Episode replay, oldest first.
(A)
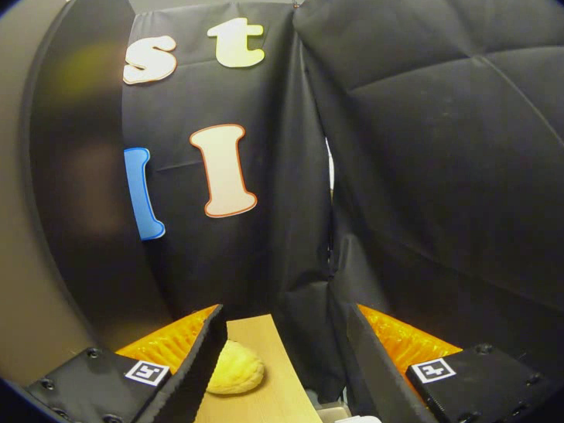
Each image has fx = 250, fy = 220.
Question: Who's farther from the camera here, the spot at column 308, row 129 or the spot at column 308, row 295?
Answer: the spot at column 308, row 295

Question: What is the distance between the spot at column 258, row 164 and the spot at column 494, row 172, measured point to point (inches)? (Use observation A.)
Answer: about 25 inches

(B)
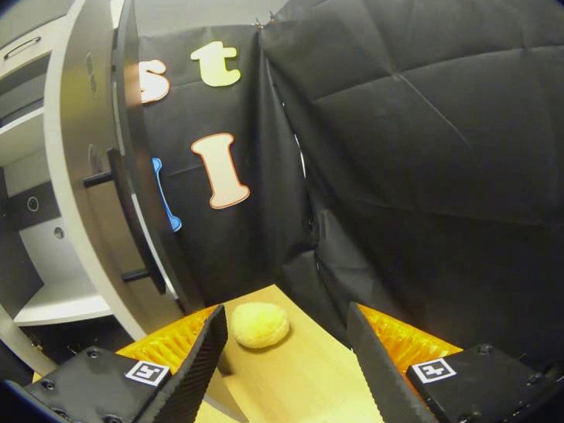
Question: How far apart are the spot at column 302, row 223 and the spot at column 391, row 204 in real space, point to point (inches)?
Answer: about 18 inches

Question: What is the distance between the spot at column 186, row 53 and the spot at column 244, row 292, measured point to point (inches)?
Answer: about 45 inches

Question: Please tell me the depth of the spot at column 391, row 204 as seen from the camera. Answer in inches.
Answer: about 24 inches

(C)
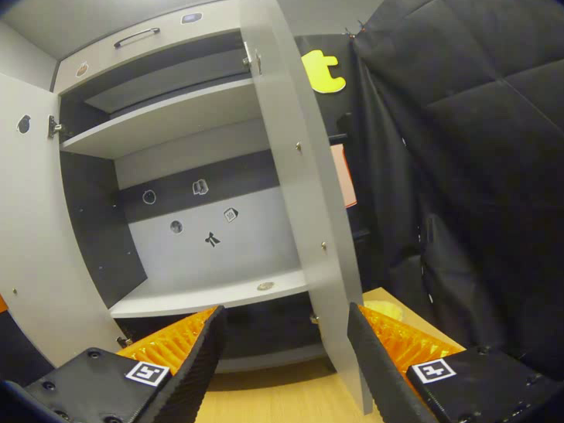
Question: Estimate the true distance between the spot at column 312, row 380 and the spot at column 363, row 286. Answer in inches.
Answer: about 22 inches

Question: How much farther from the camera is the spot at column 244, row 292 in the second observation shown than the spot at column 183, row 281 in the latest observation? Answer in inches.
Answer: 15 inches

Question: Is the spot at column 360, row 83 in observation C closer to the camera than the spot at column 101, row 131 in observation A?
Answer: nope

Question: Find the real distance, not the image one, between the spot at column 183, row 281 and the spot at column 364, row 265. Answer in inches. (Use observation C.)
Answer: about 27 inches

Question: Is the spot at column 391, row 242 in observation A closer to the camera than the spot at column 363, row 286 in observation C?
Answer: yep

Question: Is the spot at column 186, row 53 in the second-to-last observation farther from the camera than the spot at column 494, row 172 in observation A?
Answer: yep

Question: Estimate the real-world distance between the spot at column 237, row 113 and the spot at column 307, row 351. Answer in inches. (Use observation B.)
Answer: about 37 inches

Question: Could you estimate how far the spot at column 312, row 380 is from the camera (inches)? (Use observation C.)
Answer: about 19 inches

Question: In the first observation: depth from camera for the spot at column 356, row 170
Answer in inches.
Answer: about 23 inches

